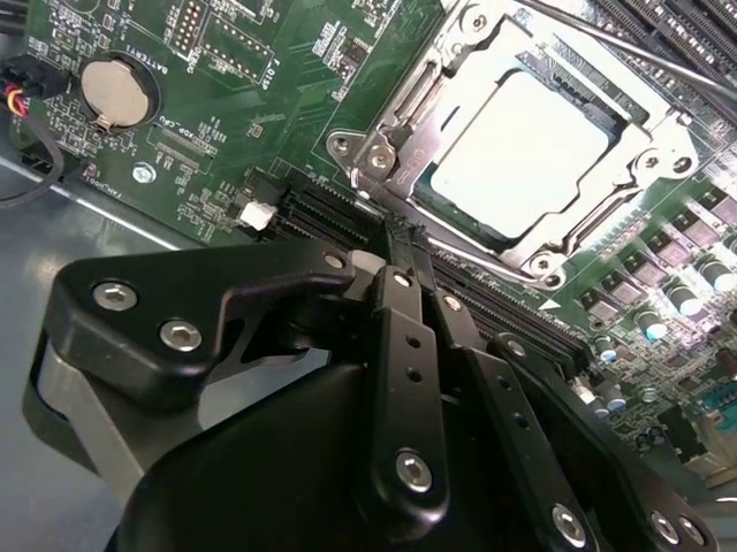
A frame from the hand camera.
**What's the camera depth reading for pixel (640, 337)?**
18.7 centimetres

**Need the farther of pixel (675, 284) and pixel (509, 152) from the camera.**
pixel (675, 284)

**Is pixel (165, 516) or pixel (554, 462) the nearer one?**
pixel (165, 516)

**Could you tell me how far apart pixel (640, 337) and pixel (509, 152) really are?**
10.7 centimetres

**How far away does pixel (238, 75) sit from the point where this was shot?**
13.7 centimetres

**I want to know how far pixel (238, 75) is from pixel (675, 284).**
17.1 centimetres

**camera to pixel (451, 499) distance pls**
6.9 centimetres

